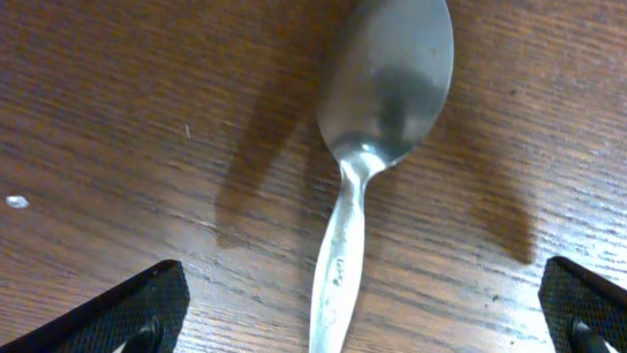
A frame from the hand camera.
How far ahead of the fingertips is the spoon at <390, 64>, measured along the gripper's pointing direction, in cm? 1.2 cm
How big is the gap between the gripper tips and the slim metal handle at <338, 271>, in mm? 8 mm
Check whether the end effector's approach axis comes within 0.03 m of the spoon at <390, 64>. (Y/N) N
